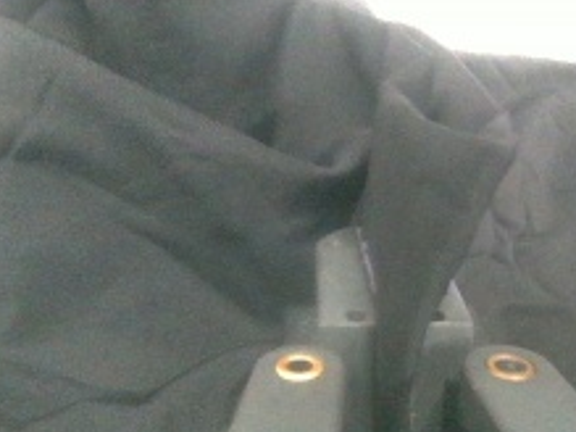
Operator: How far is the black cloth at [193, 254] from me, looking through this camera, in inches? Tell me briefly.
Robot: The distance between the lens and the black cloth at [193, 254] is 5.9 inches.
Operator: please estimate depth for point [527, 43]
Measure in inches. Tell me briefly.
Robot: The range from the camera to point [527, 43] is 10.1 inches.
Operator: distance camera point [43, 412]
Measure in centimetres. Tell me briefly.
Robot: Point [43, 412] lies at roughly 10.9 centimetres from the camera.
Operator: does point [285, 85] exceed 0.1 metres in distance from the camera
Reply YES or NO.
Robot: YES.
